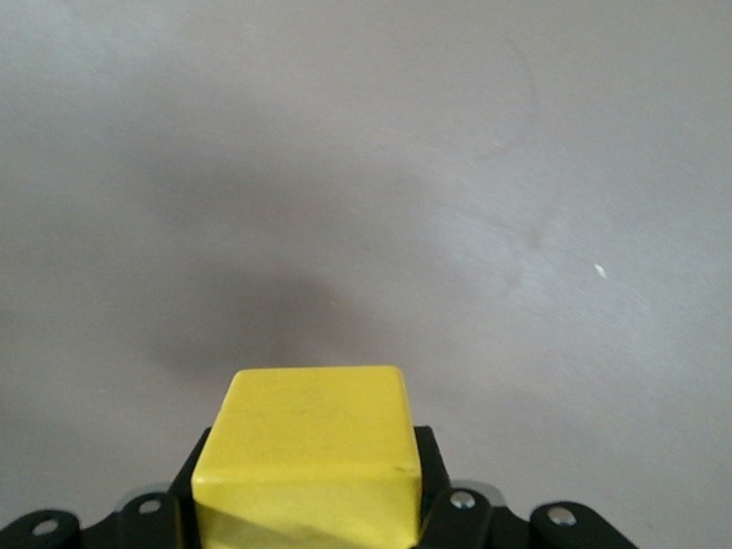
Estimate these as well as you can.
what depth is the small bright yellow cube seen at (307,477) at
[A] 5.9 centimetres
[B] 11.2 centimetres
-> B
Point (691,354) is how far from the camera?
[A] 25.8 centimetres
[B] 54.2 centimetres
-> A
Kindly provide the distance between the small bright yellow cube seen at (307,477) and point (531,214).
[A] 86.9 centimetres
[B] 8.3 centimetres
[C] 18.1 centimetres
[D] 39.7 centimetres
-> C
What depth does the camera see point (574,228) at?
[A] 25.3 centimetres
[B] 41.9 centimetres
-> A
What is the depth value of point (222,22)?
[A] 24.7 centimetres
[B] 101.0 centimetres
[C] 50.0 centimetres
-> A
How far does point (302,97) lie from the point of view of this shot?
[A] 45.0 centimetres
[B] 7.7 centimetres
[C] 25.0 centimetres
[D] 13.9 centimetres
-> C
